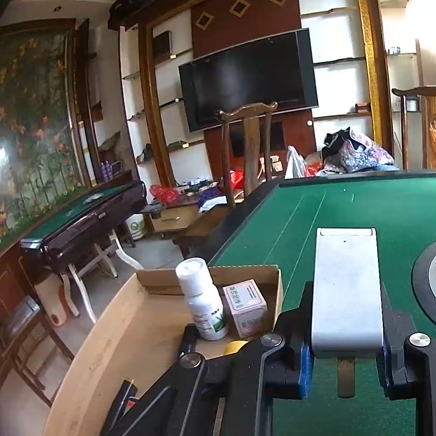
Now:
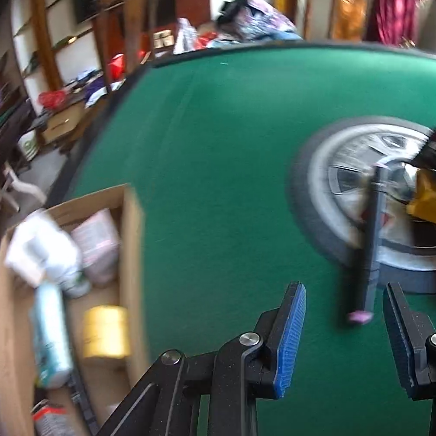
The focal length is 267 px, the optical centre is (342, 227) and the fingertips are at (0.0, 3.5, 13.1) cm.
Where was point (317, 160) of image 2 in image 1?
[434, 266]
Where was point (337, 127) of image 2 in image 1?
out of view
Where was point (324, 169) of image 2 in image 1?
out of view
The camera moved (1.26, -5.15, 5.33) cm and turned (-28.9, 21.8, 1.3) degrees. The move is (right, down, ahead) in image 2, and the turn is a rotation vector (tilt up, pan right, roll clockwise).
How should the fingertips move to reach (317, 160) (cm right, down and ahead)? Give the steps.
In image 1: (434, 266)
Lens distortion: too large to triangulate
Depth by eye ≈ 26.3 cm
Right of the camera ≈ -2.5 cm
Down from the camera ≈ -6.8 cm
From the fingertips = (right, down, depth) - fingertips = (-2.5, -6.8, 26.3) - (0.0, 3.5, 13.1) = (-2.5, -10.3, 13.2) cm
Between the fingers? no
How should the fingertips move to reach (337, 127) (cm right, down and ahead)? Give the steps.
In image 1: out of view, so can't triangulate
Depth by eye ≈ 30.0 cm
Right of the camera ≈ -0.5 cm
Down from the camera ≈ -11.8 cm
From the fingertips = (right, down, depth) - fingertips = (-0.5, -11.8, 30.0) - (0.0, 3.5, 13.1) = (-0.5, -15.3, 16.9) cm
Between the fingers? no
